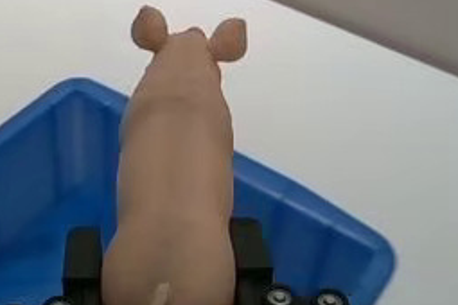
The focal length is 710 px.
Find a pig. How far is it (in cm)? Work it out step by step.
Position in the image: (169, 262)
Opposite edges: (118, 189), (232, 200)
Apparent size = √((232 − 118)² + (200 − 189)²) = 115 px
Physical size ≈ 2.7 cm
Depth = focal length × physical size / apparent size = 710 × 2.7 / 115 = 16.7 cm
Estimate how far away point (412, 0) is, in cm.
49.2
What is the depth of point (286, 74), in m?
0.472
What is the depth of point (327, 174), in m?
0.407
